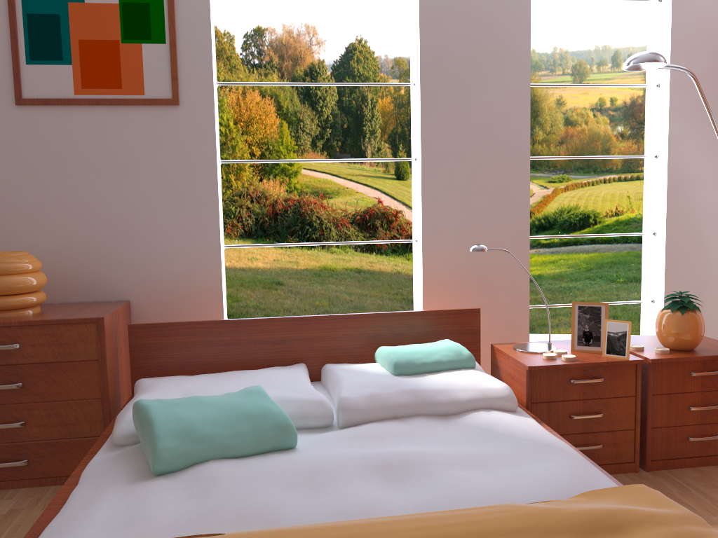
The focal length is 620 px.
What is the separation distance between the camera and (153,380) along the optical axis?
2.26 meters

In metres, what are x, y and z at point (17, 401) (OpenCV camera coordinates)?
(-1.23, 0.48, 2.24)

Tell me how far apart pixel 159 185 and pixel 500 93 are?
1.55 meters

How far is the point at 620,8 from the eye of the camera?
4.59 meters

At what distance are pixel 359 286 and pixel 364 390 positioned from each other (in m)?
2.87

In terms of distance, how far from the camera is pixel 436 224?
2.82m

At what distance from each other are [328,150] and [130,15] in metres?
2.35

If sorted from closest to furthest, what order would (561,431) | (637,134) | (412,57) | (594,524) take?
(594,524) → (561,431) → (412,57) → (637,134)

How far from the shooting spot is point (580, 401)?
7.34 feet

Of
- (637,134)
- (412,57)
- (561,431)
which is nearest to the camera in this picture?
(561,431)

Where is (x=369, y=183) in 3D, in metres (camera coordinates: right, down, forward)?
(0.08, -0.66, 4.85)

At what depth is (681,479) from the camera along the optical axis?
7.30ft

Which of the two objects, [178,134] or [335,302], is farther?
[335,302]

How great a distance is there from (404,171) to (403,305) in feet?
3.48

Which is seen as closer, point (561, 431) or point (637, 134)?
point (561, 431)

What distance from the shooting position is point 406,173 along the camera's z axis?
4.85 meters

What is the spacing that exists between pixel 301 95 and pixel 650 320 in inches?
116

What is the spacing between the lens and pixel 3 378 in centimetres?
223

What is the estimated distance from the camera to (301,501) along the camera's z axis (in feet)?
4.82

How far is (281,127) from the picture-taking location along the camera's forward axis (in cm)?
471

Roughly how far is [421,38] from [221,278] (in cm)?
137

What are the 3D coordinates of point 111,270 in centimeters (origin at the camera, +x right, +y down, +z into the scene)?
(-105, 1, 264)

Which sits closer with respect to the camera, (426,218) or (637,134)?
(426,218)
